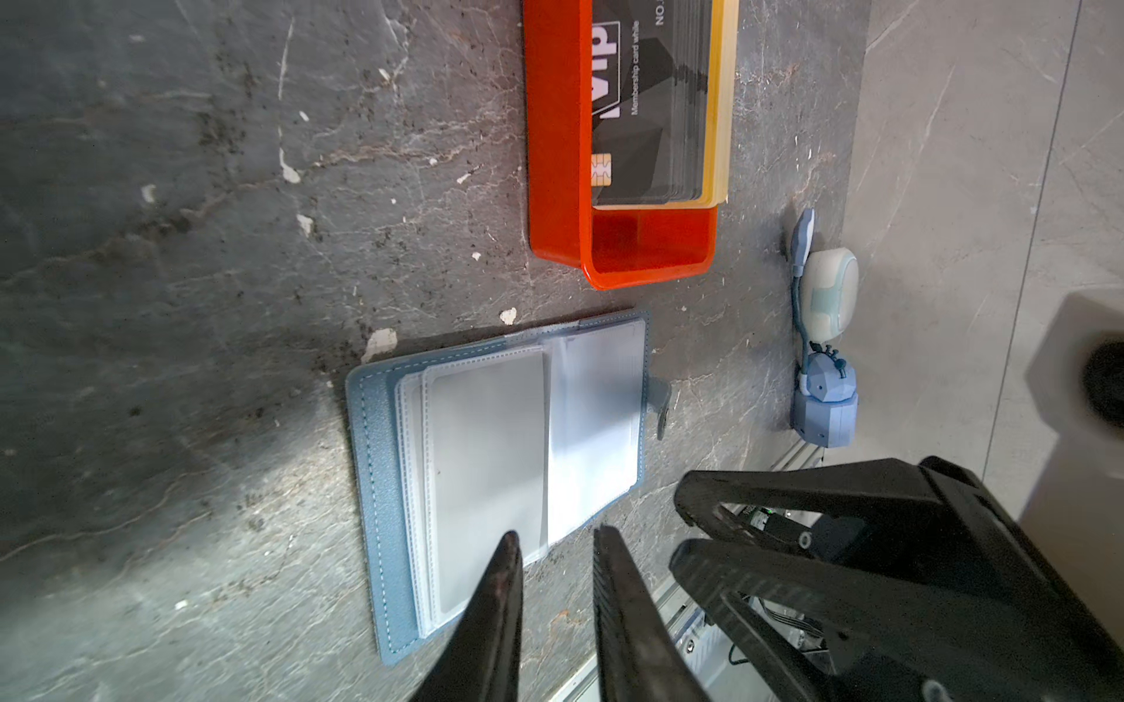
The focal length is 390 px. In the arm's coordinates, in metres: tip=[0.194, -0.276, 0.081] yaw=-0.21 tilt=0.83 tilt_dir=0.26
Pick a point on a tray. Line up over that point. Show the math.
Tray: at (557, 182)
Going straight down, the gripper lands at: (437, 472)
Gap right in the picture ~ 0.039 m
Gap up in the picture ~ 0.094 m
Picture right, in the arm's axes = (cos(yaw), sin(yaw)) = (cos(-0.21), sin(-0.21)) = (0.978, -0.208)
Picture up, in the arm's axes = (-sin(yaw), cos(yaw)) = (0.208, 0.978)
Move = gap right * picture right + gap up * picture up = 0.039 * (0.978, -0.208) + 0.094 * (0.208, 0.978) = (0.058, 0.084) m
New position = tip + move = (0.194, -0.276) + (0.058, 0.084) = (0.252, -0.192) m
Distance to move = sqrt(0.058**2 + 0.084**2) = 0.102 m
Lined up to begin with (within 0.02 m)? 0.102 >= 0.02, so no
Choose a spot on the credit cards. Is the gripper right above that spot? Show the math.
Credit cards: at (644, 121)
Going straight down, the gripper lands at: (437, 472)
Gap right in the picture ~ 0.072 m
Gap up in the picture ~ 0.118 m
Picture right, in the arm's axes = (cos(yaw), sin(yaw)) = (cos(-0.21), sin(-0.21)) = (0.978, -0.208)
Picture up, in the arm's axes = (-sin(yaw), cos(yaw)) = (0.208, 0.978)
Move = gap right * picture right + gap up * picture up = 0.072 * (0.978, -0.208) + 0.118 * (0.208, 0.978) = (0.095, 0.100) m
New position = tip + move = (0.194, -0.276) + (0.095, 0.100) = (0.289, -0.176) m
Distance to move = sqrt(0.095**2 + 0.100**2) = 0.138 m
Lined up (within 0.02 m)? 0.138 >= 0.02, so no
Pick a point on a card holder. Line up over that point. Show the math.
Card holder: at (376, 437)
Going straight down, the gripper lands at: (437, 472)
Gap right in the picture ~ -0.018 m
Gap up in the picture ~ 0.016 m
Picture right, in the arm's axes = (cos(yaw), sin(yaw)) = (cos(-0.21), sin(-0.21)) = (0.978, -0.208)
Picture up, in the arm's axes = (-sin(yaw), cos(yaw)) = (0.208, 0.978)
Move = gap right * picture right + gap up * picture up = -0.018 * (0.978, -0.208) + 0.016 * (0.208, 0.978) = (-0.014, 0.019) m
New position = tip + move = (0.194, -0.276) + (-0.014, 0.019) = (0.180, -0.257) m
Distance to move = sqrt((-0.014)**2 + 0.019**2) = 0.024 m
Lined up to begin with (within 0.02 m)? 0.024 >= 0.02, so no
